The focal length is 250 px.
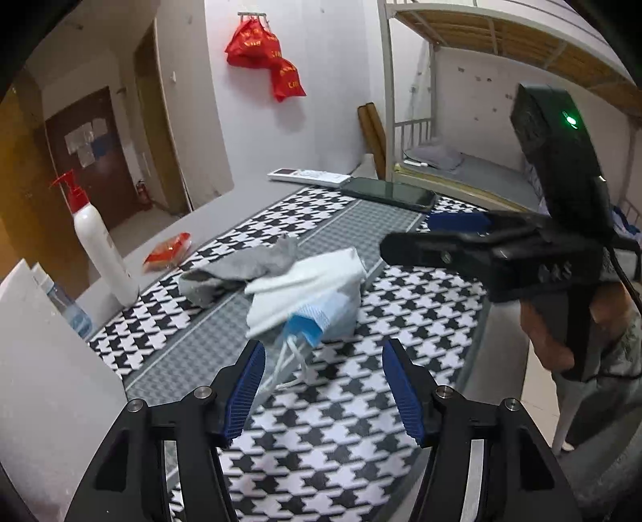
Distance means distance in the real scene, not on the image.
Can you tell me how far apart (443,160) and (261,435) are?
166.2 centimetres

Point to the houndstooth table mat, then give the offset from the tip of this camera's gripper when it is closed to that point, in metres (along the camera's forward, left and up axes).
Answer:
(341, 422), offset (0.024, -0.013, -0.066)

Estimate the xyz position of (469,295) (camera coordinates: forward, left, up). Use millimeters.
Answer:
(228, -154, -17)

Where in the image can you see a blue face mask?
[308, 321]

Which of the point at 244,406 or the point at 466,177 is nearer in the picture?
the point at 244,406

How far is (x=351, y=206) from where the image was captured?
0.391 m

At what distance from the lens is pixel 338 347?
202mm

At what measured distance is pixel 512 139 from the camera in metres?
1.316

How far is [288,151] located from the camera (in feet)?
4.839

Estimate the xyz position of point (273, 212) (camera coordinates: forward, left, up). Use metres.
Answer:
(0.401, 0.084, 0.113)

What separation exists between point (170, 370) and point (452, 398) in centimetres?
23.0

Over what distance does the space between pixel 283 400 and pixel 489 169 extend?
1.938 metres

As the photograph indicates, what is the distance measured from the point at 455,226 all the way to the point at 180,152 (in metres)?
2.014

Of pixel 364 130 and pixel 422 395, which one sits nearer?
pixel 422 395

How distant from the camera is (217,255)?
323 millimetres

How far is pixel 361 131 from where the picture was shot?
2003mm

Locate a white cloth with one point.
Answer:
(305, 288)

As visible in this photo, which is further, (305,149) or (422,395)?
(305,149)

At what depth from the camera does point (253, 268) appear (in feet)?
0.866

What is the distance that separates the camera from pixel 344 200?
0.410 meters

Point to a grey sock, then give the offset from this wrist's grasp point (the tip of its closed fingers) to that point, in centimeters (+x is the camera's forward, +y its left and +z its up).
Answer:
(241,269), offset (13.2, 9.0, 4.6)
